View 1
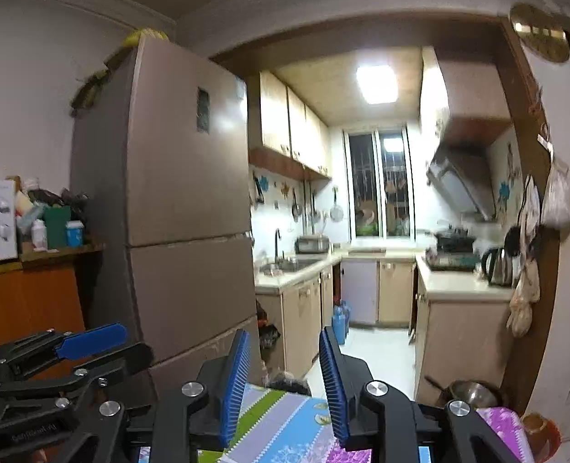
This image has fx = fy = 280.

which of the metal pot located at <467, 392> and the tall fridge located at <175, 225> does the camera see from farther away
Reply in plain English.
Ranking the metal pot located at <467, 392> and the tall fridge located at <175, 225> by depth, the farther comes out as the metal pot.
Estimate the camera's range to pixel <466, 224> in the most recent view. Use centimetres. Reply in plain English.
Pixel <466, 224> in the most recent view sits 216.4 cm from the camera.
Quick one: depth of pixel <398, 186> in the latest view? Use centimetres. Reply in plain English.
The camera sees pixel <398, 186> in the latest view at a depth of 314.8 cm.
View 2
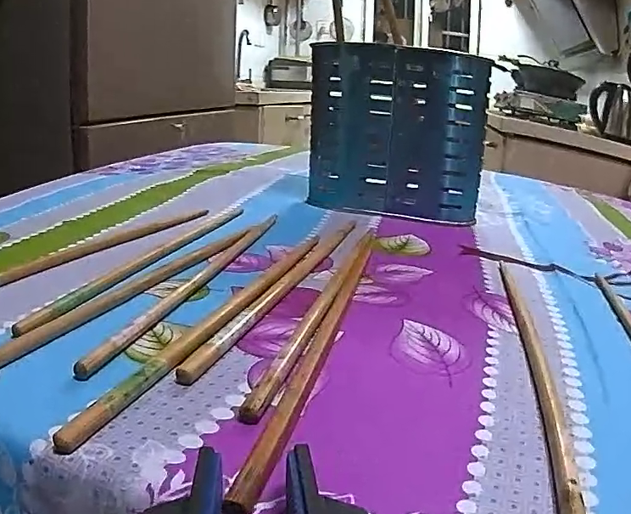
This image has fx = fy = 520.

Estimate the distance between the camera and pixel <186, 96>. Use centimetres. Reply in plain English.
Pixel <186, 96> is at a depth of 111.5 cm.
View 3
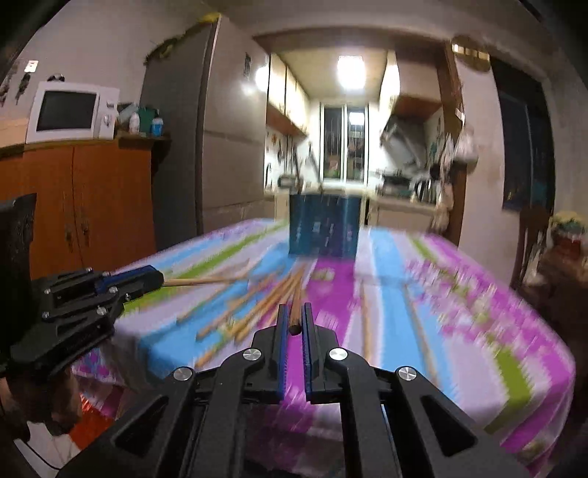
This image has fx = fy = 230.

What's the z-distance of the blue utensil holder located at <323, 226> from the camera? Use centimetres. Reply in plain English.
The blue utensil holder located at <323, 226> is at a depth of 44.7 cm.
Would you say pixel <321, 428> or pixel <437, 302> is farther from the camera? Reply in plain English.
Of pixel <321, 428> and pixel <437, 302>, the one farther from the camera is pixel <437, 302>.
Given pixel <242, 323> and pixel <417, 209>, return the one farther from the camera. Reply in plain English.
Of pixel <242, 323> and pixel <417, 209>, the more remote from the camera is pixel <417, 209>.
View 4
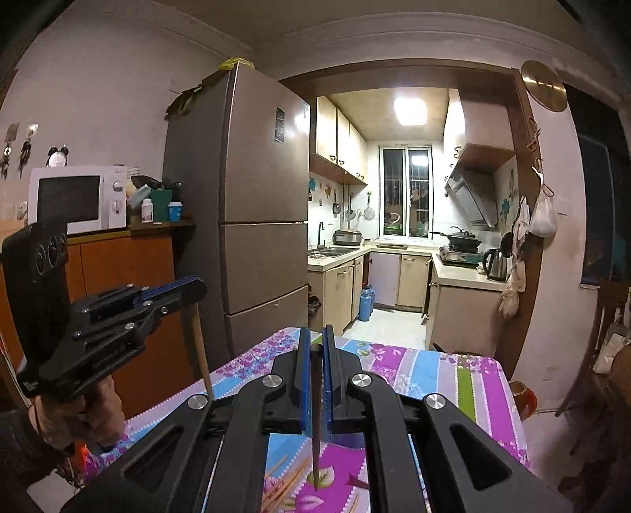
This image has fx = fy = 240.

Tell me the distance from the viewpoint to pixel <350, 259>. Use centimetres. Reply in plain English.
The distance from the camera to pixel <350, 259> comes out to 227.0 cm.
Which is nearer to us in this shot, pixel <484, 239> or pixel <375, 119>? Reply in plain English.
Pixel <484, 239> and pixel <375, 119> differ in depth, and the closer of them is pixel <484, 239>.
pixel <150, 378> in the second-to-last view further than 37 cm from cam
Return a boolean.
false
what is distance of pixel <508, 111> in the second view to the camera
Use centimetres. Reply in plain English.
Looking through the camera, pixel <508, 111> in the second view is about 207.5 cm away.
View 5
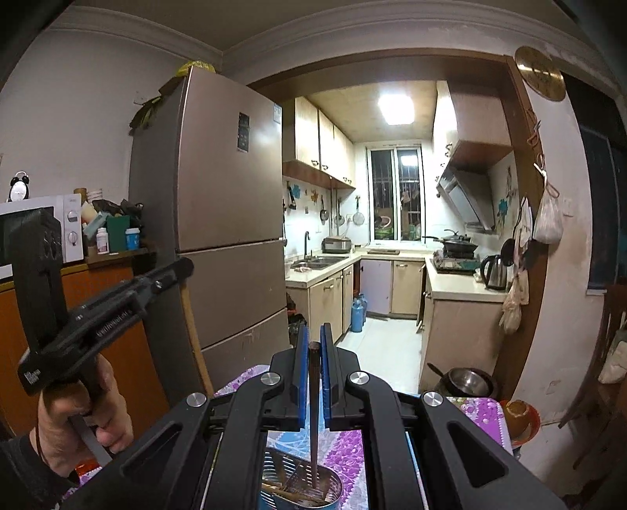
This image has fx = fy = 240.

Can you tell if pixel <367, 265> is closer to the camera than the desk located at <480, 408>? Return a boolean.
false
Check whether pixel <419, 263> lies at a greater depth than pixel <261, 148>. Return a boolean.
true
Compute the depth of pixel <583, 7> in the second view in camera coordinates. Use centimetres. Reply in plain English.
Relative to the camera, pixel <583, 7> in the second view sits at a depth of 182.6 cm.
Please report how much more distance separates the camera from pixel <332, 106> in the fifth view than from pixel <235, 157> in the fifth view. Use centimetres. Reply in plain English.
The extra depth of pixel <332, 106> in the fifth view over pixel <235, 157> in the fifth view is 114.3 cm.
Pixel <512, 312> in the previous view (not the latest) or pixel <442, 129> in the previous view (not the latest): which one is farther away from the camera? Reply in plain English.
Of pixel <512, 312> in the previous view (not the latest) and pixel <442, 129> in the previous view (not the latest), the one farther from the camera is pixel <442, 129> in the previous view (not the latest).
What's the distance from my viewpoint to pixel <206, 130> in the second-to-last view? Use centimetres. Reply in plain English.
Relative to the camera, pixel <206, 130> in the second-to-last view sits at a depth of 82.9 cm.
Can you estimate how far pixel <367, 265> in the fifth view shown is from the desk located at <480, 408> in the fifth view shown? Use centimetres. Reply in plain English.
The distance from the desk located at <480, 408> in the fifth view shown to pixel <367, 265> in the fifth view shown is 248.3 cm.
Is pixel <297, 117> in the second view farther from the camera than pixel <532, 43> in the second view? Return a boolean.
false
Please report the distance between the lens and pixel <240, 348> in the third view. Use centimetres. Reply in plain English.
The z-distance from the camera to pixel <240, 348> in the third view is 20.2 cm.
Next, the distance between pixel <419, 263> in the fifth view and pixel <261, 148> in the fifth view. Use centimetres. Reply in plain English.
The distance separating pixel <419, 263> in the fifth view and pixel <261, 148> in the fifth view is roughly 223.0 cm.
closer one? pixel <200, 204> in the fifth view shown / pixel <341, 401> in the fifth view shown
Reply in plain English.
The nearer to the camera, of pixel <200, 204> in the fifth view shown and pixel <341, 401> in the fifth view shown, is pixel <341, 401> in the fifth view shown.
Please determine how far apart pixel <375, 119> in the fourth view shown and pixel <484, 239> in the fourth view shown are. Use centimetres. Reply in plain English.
Pixel <484, 239> in the fourth view shown lies at a distance from pixel <375, 119> in the fourth view shown of about 178.4 cm.
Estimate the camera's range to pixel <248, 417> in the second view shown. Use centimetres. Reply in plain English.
Pixel <248, 417> in the second view shown lies at roughly 15.3 cm from the camera.
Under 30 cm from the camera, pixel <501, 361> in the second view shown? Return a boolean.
true
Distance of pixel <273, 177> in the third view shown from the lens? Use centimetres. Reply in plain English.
From where the picture was taken, pixel <273, 177> in the third view shown is about 305.8 cm away.
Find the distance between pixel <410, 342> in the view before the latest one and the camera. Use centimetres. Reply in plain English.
The depth at pixel <410, 342> in the view before the latest one is 214.4 cm.
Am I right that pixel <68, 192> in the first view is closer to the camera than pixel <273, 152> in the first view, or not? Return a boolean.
true
